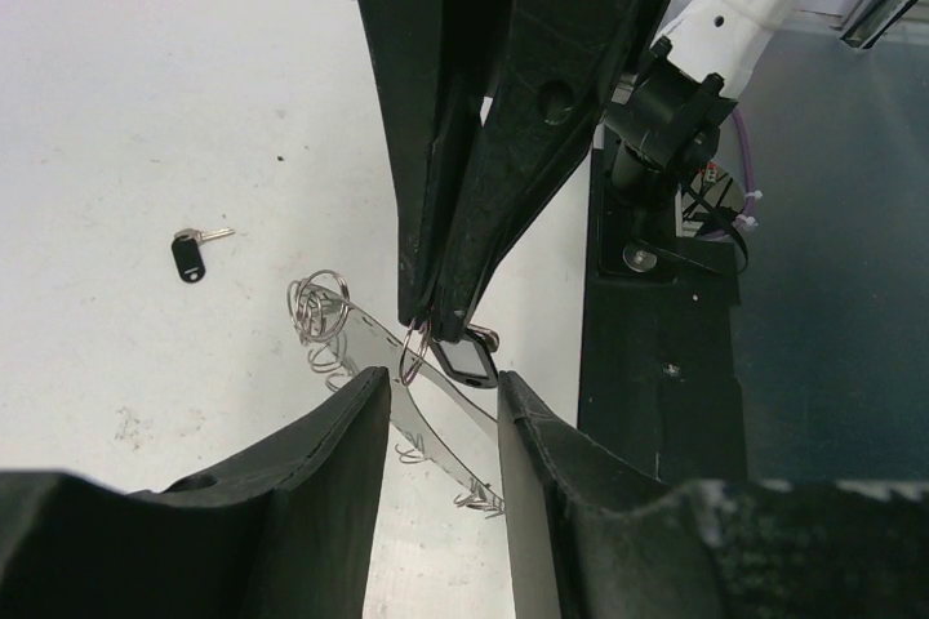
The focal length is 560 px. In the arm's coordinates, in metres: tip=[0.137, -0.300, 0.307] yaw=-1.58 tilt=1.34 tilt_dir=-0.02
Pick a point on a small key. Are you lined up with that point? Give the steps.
Small key: at (192, 237)
Spot straight below the gripper: (445, 513)
Offset right in the image: about -0.234 m
Offset up in the image: about 0.234 m
Image right, in the arm's axes = (cos(yaw), sin(yaw)) = (cos(-1.58), sin(-1.58)) = (-0.009, -1.000)
Image up, in the arm's axes = (-sin(yaw), cos(yaw)) = (1.000, -0.009)
Move = offset right * image right + offset up * image up = -0.234 * (-0.009, -1.000) + 0.234 * (1.000, -0.009) = (0.236, 0.232) m
Target = tip + move = (0.137, -0.300) + (0.236, 0.232) = (0.373, -0.068) m
Length of the move = sqrt(0.236^2 + 0.232^2) = 0.331 m
Lined up (within 0.02 m)? 0.331 >= 0.02, so no
